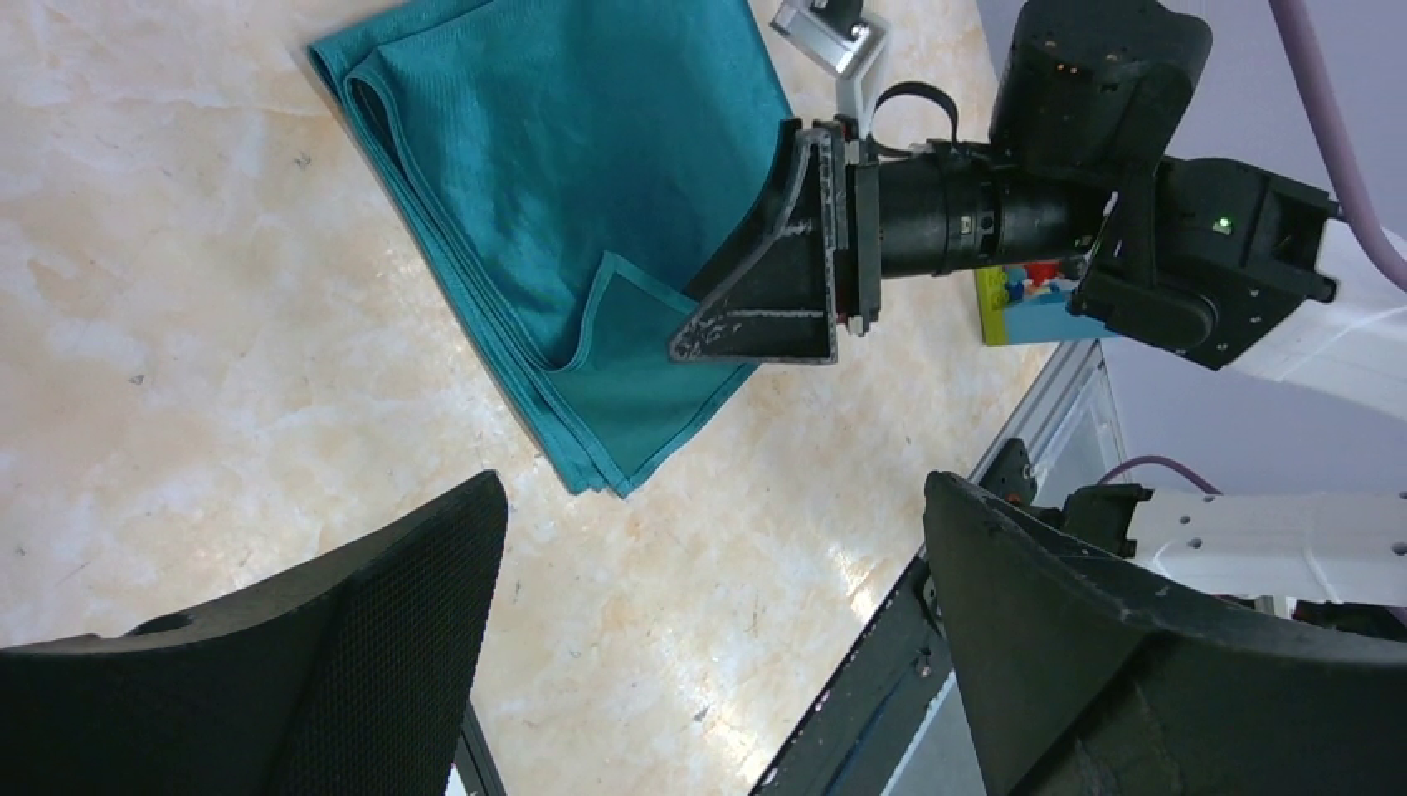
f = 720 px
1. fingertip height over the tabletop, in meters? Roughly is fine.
0.21 m
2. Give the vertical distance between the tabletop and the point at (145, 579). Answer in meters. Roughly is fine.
0.00 m
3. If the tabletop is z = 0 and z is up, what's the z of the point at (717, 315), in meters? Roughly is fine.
0.07 m
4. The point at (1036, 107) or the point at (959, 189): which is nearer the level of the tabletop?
The point at (959, 189)
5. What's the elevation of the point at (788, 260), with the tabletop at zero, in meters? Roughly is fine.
0.10 m
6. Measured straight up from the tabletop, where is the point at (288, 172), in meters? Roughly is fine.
0.00 m
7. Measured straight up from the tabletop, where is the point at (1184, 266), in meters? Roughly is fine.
0.23 m
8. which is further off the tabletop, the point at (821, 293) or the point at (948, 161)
The point at (948, 161)
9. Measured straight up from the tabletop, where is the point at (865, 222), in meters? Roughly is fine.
0.13 m
